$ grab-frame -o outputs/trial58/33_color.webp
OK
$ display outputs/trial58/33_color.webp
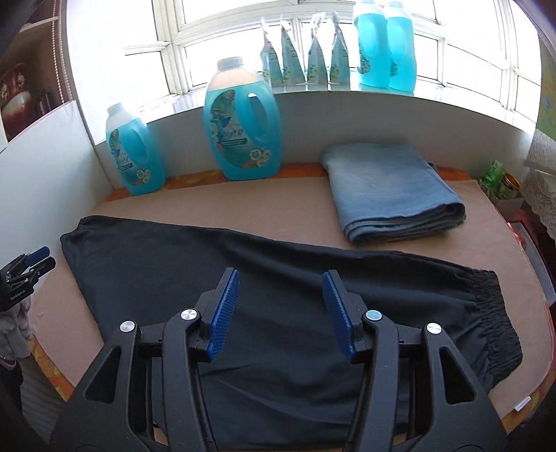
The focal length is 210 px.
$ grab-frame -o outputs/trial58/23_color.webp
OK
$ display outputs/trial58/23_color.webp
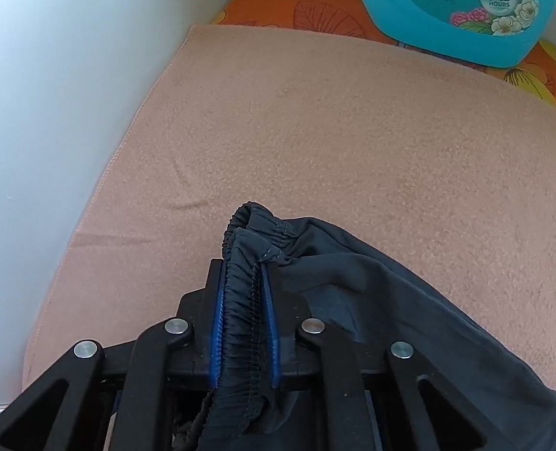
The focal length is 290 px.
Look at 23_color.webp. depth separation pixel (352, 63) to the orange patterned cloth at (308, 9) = 1in
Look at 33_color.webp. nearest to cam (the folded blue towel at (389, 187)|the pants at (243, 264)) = the pants
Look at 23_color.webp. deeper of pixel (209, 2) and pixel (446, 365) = pixel (209, 2)
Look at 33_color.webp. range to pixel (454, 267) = 9in
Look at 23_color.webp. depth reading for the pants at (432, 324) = 5in
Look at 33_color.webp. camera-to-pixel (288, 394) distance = 7in
